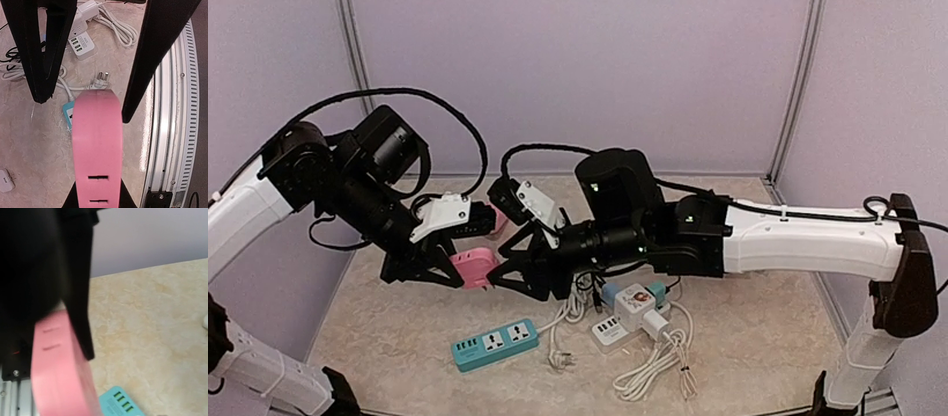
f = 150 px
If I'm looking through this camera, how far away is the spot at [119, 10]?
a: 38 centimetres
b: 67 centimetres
a: 38 centimetres
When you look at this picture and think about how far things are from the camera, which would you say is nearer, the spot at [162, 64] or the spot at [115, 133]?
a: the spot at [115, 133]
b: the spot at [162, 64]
a: the spot at [115, 133]
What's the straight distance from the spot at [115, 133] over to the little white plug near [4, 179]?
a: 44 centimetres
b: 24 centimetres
a: 44 centimetres
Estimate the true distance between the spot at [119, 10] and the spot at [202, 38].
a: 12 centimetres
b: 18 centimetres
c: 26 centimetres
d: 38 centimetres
c: 26 centimetres
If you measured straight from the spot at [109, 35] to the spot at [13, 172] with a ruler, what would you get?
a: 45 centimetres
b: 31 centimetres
a: 45 centimetres
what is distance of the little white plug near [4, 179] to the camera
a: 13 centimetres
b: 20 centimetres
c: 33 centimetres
c: 33 centimetres
